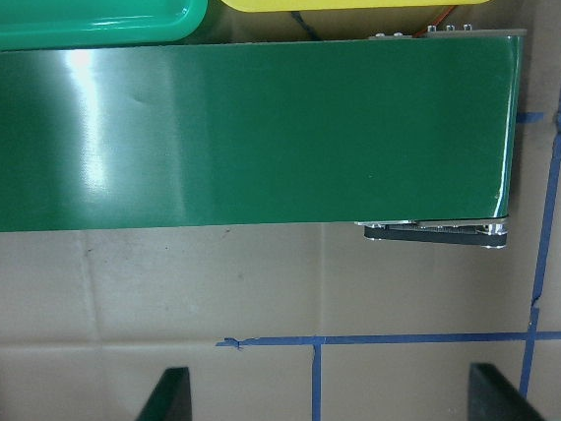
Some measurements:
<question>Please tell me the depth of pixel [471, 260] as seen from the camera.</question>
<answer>478 mm</answer>
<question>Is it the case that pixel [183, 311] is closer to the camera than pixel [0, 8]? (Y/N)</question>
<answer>N</answer>
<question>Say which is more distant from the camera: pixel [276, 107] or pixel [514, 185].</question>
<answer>pixel [514, 185]</answer>
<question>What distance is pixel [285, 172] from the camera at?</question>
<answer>382 mm</answer>
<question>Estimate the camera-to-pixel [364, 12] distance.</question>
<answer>414 mm</answer>
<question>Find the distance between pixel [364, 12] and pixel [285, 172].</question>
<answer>170 mm</answer>
